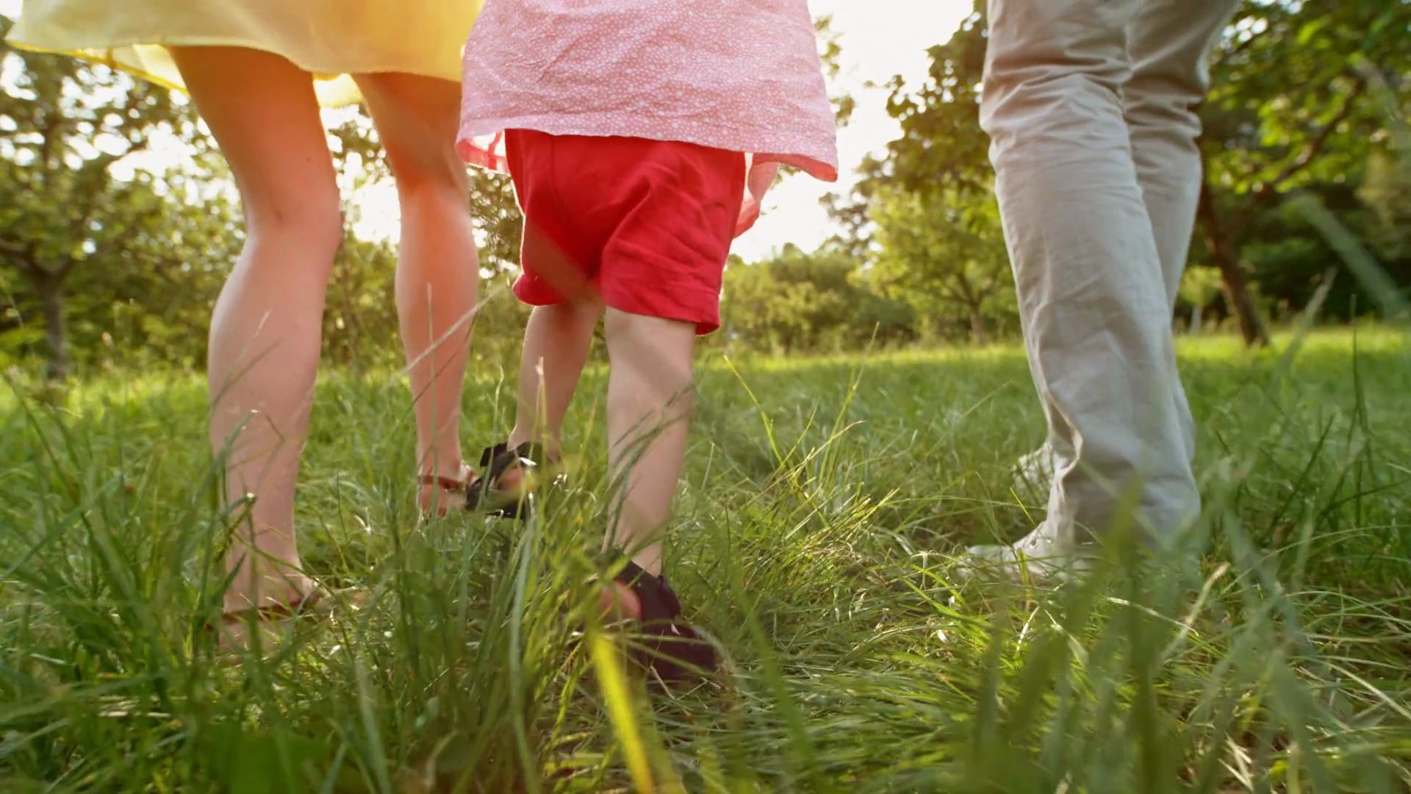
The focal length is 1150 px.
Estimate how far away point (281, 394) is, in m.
1.353
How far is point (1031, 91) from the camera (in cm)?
147.1
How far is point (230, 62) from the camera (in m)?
1.376
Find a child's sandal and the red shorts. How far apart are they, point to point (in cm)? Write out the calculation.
Child's sandal: pixel (665, 631), depth ≈ 111.1 cm
Red shorts: pixel (627, 220), depth ≈ 130.3 cm
Difference across the image ≈ 42.7 cm
Depth difference = 130.3 − 111.1 = 19.2 cm
Total distance = √(difference across the image² + depth difference²) = √(42.7² + 19.2²) = 46.8 cm
